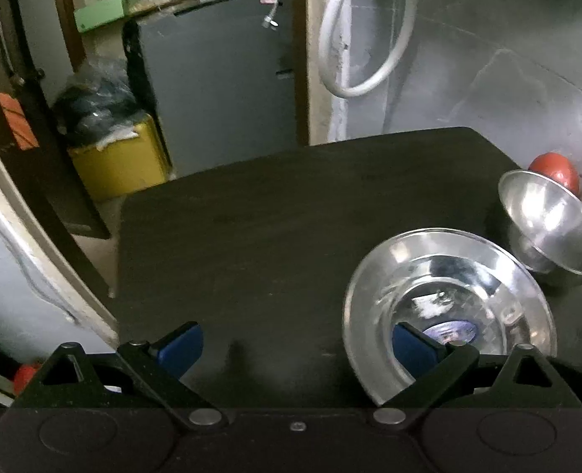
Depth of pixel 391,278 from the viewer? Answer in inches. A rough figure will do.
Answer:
8 in
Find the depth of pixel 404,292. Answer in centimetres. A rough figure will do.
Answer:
21 cm
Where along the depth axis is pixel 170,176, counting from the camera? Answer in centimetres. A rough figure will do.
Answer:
157 cm
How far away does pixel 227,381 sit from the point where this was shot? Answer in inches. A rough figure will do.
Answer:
7 in
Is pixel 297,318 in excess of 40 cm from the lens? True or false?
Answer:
false
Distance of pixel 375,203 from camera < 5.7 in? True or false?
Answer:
false
